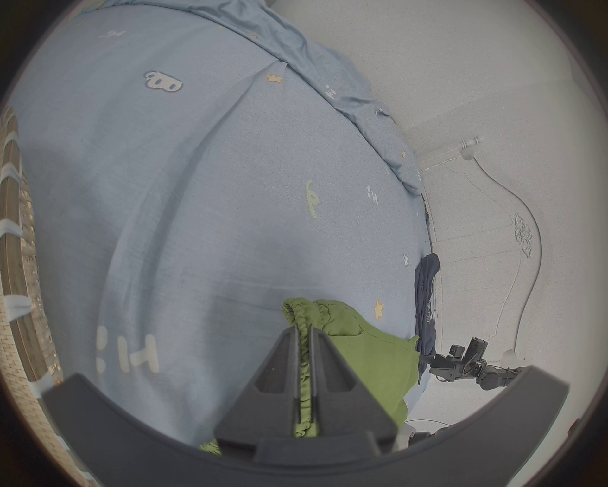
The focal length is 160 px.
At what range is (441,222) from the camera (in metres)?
0.81

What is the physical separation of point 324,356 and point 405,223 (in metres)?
0.56

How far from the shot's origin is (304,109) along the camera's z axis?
243mm

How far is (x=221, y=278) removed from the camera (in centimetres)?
11.7

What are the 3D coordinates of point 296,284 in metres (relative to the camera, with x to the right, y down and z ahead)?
(-0.008, 0.041, 0.163)

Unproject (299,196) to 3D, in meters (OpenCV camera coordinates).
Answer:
(-0.005, -0.056, 0.190)

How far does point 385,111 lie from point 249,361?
0.79 metres

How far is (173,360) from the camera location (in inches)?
3.09

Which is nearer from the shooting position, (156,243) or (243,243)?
(156,243)

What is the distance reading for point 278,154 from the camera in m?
0.18

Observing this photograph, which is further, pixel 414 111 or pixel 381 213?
pixel 414 111

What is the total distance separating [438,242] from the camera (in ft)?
2.62

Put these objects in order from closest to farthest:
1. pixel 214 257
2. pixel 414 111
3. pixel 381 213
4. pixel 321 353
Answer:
1. pixel 321 353
2. pixel 214 257
3. pixel 381 213
4. pixel 414 111

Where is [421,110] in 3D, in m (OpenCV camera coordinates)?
(1.035, -1.171, 0.988)

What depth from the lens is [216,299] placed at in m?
0.11

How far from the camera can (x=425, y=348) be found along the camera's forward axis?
44.2 centimetres

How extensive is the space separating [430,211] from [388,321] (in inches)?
36.87

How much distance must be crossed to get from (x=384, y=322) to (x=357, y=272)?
13.7 cm

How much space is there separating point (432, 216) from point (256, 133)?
1.11m

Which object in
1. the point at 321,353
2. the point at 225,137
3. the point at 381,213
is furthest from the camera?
the point at 381,213

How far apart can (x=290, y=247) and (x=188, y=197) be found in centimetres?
10.4

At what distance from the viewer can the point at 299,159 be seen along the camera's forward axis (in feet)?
0.67

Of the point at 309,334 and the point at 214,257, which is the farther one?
the point at 214,257
